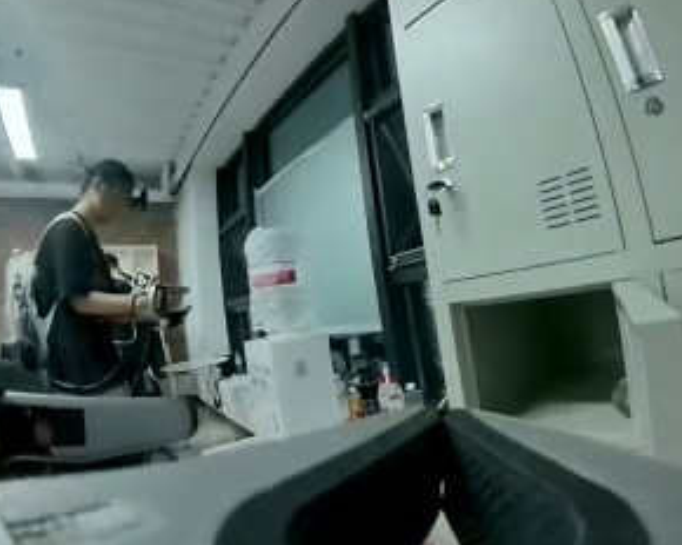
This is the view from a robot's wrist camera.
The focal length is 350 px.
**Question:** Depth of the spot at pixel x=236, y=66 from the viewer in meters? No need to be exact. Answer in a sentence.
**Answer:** Looking through the camera, the spot at pixel x=236, y=66 is about 2.5 meters away.

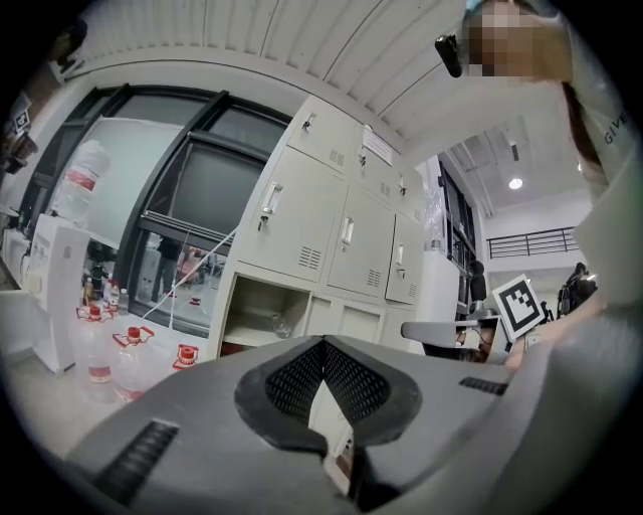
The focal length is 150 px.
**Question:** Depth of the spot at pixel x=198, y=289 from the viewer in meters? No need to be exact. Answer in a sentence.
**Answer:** Looking through the camera, the spot at pixel x=198, y=289 is about 1.0 meters away.

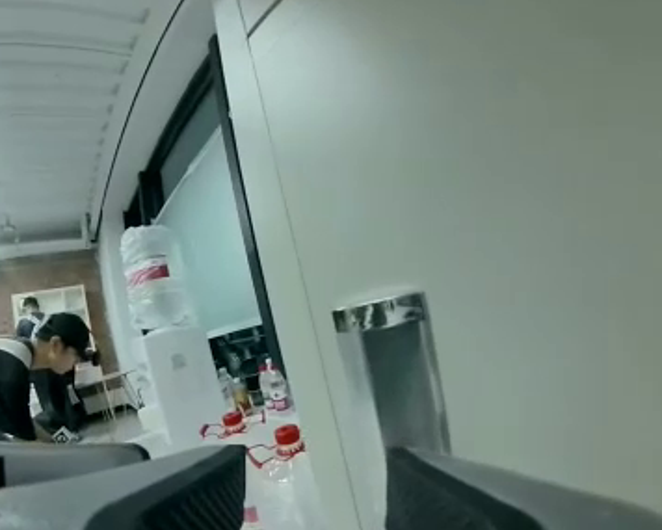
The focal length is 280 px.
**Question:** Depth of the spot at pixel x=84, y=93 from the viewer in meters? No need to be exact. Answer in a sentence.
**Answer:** Looking through the camera, the spot at pixel x=84, y=93 is about 1.7 meters away.

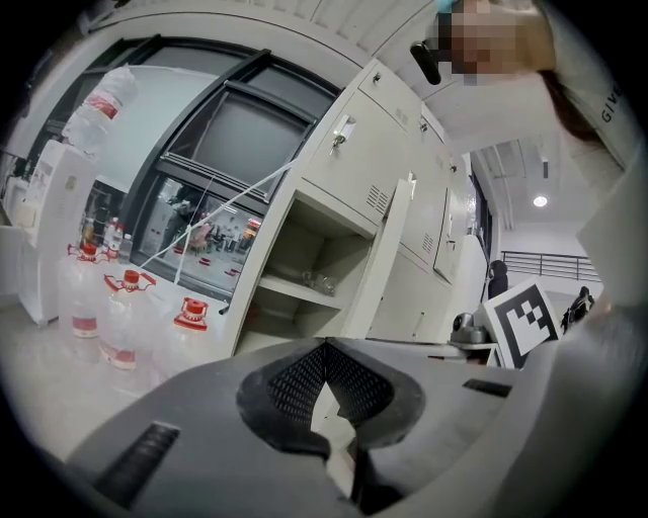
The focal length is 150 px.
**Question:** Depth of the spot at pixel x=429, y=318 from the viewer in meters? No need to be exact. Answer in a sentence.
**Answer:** Looking through the camera, the spot at pixel x=429, y=318 is about 0.6 meters away.

